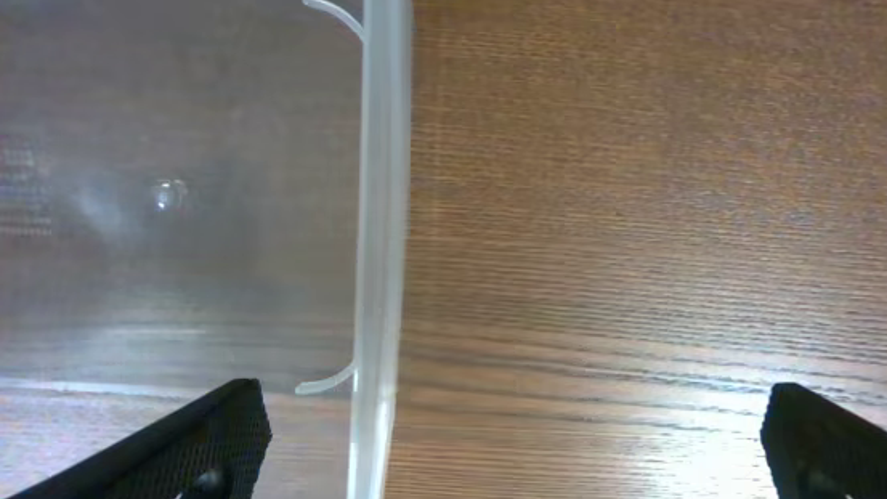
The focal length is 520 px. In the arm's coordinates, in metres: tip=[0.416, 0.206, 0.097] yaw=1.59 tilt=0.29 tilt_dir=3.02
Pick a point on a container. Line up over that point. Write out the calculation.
Container: at (204, 47)
Going straight down, the gripper lands at: (497, 269)
Offset right in the image ≈ -0.104 m
Offset up in the image ≈ 0.081 m
Image right, in the arm's axes = (cos(yaw), sin(yaw)) = (cos(1.59), sin(1.59)) = (-0.019, 1.000)
Image up, in the arm's axes = (-sin(yaw), cos(yaw)) = (-1.000, -0.019)
Move = offset right × image right + offset up × image up = -0.104 × (-0.019, 1.000) + 0.081 × (-1.000, -0.019) = (-0.079, -0.106) m
Target = tip + move = (0.416, 0.206) + (-0.079, -0.106) = (0.337, 0.100) m
Distance to move = √((-0.079)² + (-0.106)²) = 0.132 m
Lined up already (within 0.02 m)? 0.132 ≥ 0.02, so no
